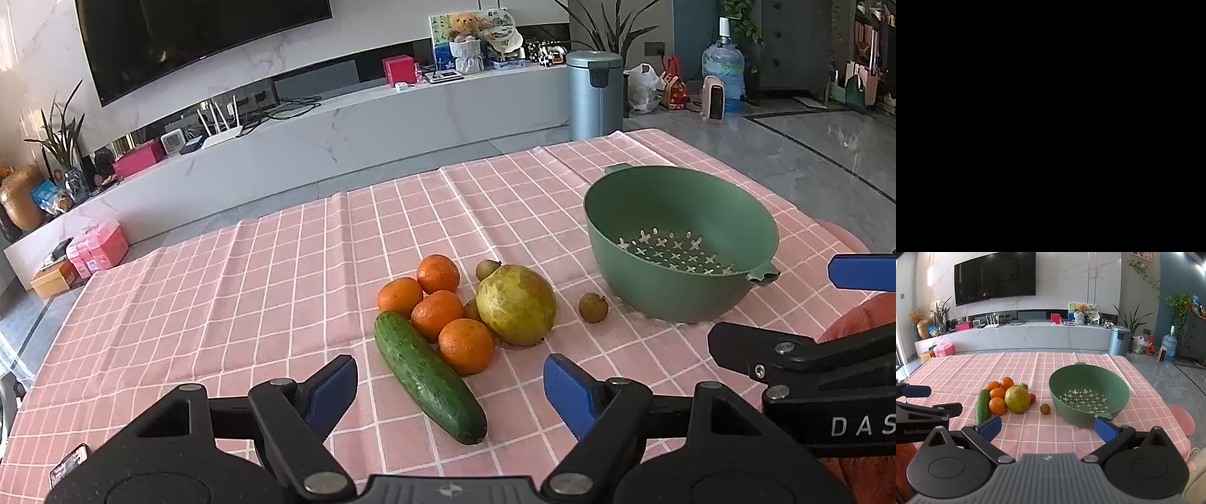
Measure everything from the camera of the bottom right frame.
- How far is the grey bin at <1118, 340> from where the picture was taken in inches? Just the number.
= 55.2
- teleop here, will the yellow-green pear at <1017, 399> fit between the pads at 1 inch open?
= No
